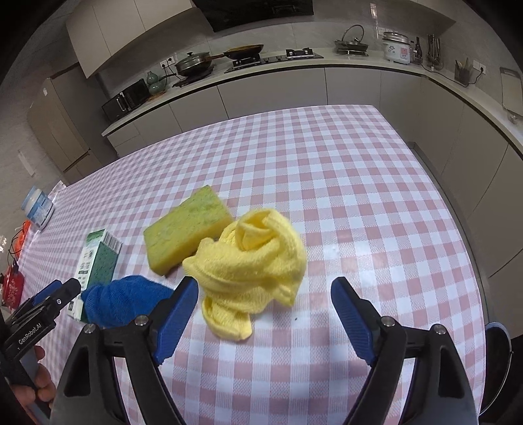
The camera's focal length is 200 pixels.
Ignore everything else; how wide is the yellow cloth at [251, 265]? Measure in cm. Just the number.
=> 6.6
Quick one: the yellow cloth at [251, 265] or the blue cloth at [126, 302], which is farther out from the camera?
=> blue cloth
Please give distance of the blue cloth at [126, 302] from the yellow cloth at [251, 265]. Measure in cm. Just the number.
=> 12.8
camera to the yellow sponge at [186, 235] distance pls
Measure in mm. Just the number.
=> 188
